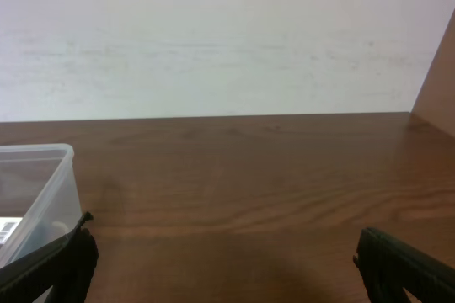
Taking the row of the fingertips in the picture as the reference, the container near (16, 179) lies above it.
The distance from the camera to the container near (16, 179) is 313 mm.
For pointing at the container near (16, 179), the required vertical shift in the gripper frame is down.
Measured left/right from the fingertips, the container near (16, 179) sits 241 mm left.
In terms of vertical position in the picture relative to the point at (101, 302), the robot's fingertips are further up.
